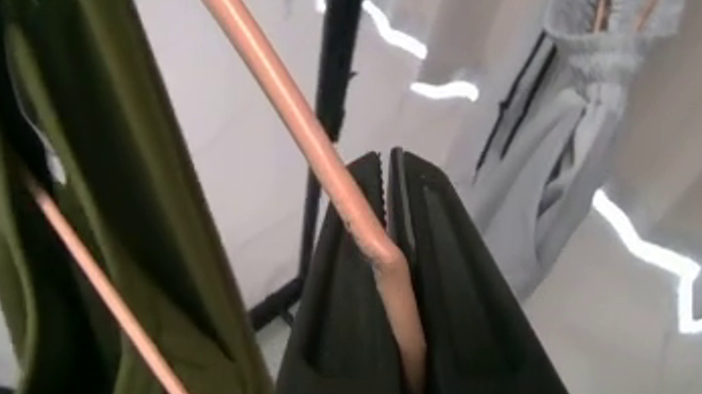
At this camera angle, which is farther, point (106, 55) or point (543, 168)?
point (543, 168)

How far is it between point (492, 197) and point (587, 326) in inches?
34.52

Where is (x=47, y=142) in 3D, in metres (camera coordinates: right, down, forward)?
(-0.083, -0.015, 0.174)

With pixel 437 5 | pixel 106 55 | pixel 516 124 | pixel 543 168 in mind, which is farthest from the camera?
pixel 437 5

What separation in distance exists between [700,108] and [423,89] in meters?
0.675

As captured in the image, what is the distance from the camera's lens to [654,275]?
4.816ft

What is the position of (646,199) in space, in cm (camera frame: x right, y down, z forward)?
(63.6, 0.3, 143.0)

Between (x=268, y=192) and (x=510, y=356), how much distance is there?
1.394 meters

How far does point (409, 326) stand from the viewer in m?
0.093

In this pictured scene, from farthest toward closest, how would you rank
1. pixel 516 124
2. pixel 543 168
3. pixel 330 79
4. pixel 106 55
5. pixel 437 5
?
1. pixel 437 5
2. pixel 330 79
3. pixel 516 124
4. pixel 543 168
5. pixel 106 55

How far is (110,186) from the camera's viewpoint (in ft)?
0.598

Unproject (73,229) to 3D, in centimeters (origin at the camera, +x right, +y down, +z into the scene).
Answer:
(-8.2, 0.9, 19.0)

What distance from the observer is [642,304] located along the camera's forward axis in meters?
1.421

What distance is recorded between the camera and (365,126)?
1597 mm

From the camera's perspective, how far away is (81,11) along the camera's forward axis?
15.8 centimetres

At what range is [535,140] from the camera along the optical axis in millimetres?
516

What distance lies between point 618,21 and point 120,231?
0.394 meters

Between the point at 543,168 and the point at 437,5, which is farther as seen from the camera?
the point at 437,5

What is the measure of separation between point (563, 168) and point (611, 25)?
4.36 inches

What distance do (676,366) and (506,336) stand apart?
1.448 m

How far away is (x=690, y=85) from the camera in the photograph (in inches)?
47.13

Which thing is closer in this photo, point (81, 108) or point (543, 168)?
point (81, 108)

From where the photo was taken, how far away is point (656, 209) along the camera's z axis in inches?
55.85
